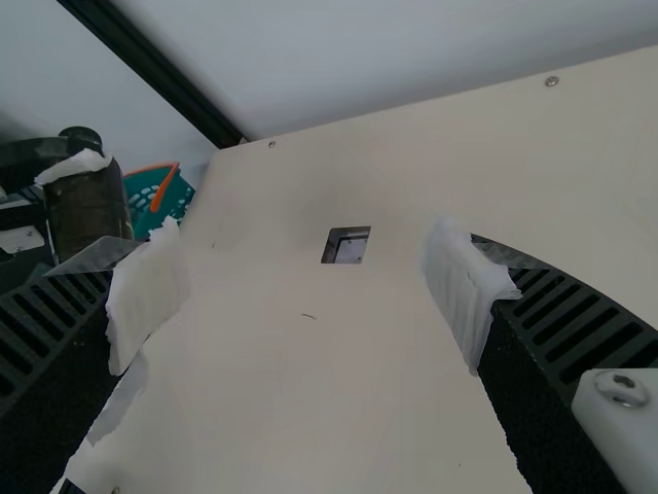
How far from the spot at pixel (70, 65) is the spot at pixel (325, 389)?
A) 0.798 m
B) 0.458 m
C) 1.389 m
A)
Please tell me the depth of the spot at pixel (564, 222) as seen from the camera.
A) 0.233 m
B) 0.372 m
B)
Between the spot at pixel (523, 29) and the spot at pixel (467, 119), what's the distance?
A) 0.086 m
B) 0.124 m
B)
